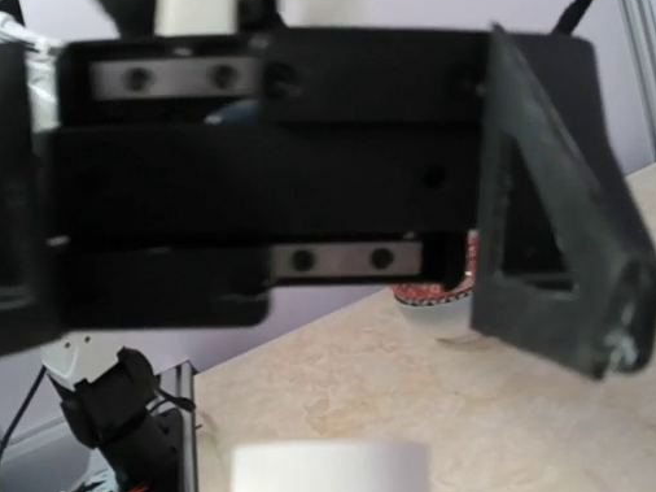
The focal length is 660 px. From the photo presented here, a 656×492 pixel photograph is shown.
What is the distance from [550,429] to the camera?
49.2cm

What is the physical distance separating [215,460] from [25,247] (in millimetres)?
542

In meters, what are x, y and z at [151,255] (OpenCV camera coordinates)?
(-0.040, 0.002, 0.147)

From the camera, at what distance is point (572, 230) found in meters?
0.096

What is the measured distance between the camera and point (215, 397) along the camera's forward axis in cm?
73.5

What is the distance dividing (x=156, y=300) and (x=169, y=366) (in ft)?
2.418

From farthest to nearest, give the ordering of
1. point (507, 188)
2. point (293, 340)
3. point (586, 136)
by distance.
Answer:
1. point (293, 340)
2. point (507, 188)
3. point (586, 136)

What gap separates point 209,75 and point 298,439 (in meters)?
0.508

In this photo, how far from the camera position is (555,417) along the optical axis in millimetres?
502

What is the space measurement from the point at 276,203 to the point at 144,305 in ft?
0.127

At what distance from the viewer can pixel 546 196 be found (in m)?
0.107

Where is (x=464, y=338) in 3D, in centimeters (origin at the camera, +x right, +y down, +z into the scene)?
(13.4, 9.0, 63.7)

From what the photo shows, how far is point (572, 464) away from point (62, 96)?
1.419 ft

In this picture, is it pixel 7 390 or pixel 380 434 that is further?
pixel 7 390

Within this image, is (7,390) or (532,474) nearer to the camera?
(532,474)

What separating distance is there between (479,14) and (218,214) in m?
0.739

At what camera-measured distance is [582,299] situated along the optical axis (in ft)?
0.301

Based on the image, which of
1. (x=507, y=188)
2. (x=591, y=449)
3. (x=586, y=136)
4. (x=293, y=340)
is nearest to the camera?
(x=586, y=136)

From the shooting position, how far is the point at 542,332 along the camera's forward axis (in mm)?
109

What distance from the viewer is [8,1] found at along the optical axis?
40.6 centimetres

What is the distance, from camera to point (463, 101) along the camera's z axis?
0.143m

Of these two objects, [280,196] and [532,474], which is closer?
[280,196]

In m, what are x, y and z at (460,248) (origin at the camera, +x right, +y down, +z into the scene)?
(0.034, 0.001, 0.166)
